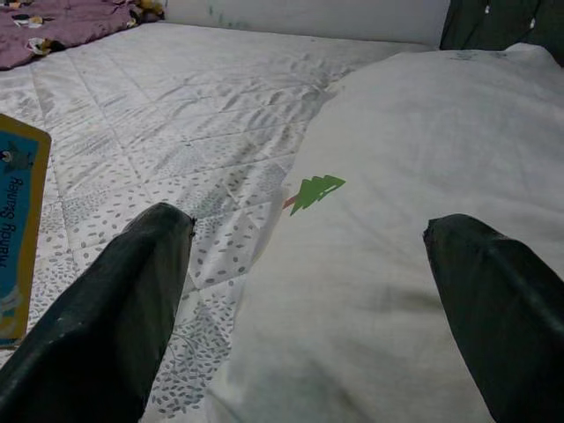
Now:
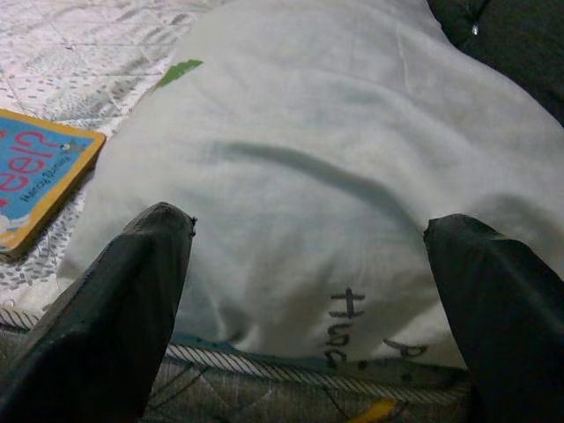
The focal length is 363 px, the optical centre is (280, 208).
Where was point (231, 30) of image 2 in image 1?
[365, 140]
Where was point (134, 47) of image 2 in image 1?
[241, 134]
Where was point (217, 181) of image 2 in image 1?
[396, 335]
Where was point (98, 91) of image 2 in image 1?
[217, 185]
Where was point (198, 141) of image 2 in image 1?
[366, 284]
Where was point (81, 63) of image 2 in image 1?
[199, 158]
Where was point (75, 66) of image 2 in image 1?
[195, 162]
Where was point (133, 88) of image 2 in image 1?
[246, 177]
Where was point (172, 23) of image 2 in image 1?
[270, 103]
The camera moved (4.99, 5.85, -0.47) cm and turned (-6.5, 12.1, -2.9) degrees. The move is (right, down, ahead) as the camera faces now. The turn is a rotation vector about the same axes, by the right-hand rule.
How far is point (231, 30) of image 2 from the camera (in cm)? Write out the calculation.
Match in image 1: (365, 140)
Lens distortion: small
Without the rotation = (365, 140) rotated by (6.5, -12.1, 2.9) degrees = (292, 101)
Shift in y = 101 − 30 = 71 px
Pixels from centre = 101 − 208 = -107 px
Depth = (focal length × move down − pixels from centre × move ahead) / shift = (363 × 5.85 − (-107) × (-0.47)) / 71 = (2123.55 − 50.29) / 71 = 2073.26 / 71 = 29.2 cm
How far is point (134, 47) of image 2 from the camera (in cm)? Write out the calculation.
Match in image 1: (241, 134)
Lens distortion: small
Without the rotation = (241, 134) rotated by (6.5, -12.1, 2.9) degrees = (163, 81)
Shift in y = 81 − 47 = 34 px
Pixels from centre = 81 − 208 = -127 px
Depth = (focal length × move down − pixels from centre × move ahead) / shift = (363 × 5.85 − (-127) × (-0.47)) / 34 = (2123.55 − 59.69) / 34 = 2063.86 / 34 = 60.7 cm
